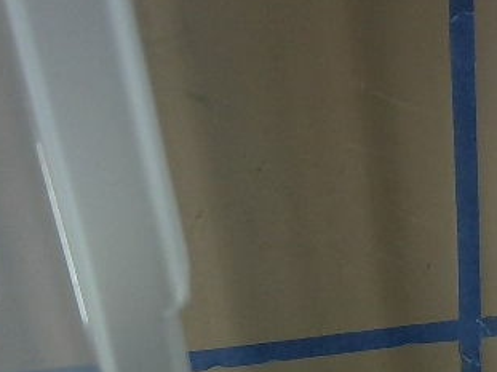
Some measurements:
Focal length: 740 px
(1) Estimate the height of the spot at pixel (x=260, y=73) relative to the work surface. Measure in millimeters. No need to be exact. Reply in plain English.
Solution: Its height is 0 millimeters.
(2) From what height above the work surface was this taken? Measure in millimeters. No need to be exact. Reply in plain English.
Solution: It's 300 millimeters up.
